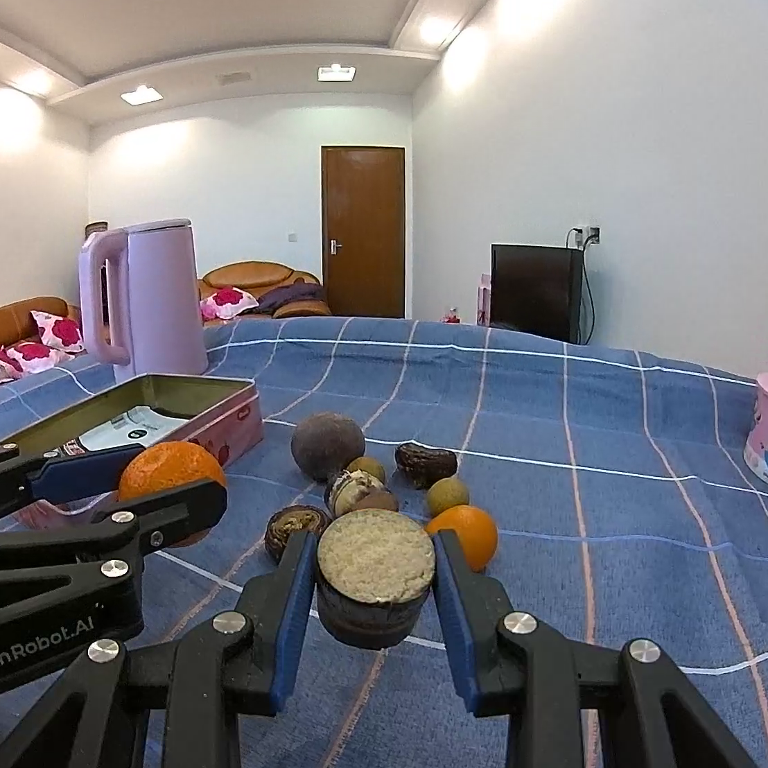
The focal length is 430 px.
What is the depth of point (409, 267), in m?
4.290
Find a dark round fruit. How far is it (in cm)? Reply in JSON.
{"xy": [328, 439], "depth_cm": 27.3}
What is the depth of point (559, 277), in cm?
151.6
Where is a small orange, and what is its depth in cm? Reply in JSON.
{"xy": [477, 534], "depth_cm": 19.4}
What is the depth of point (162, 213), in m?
3.620
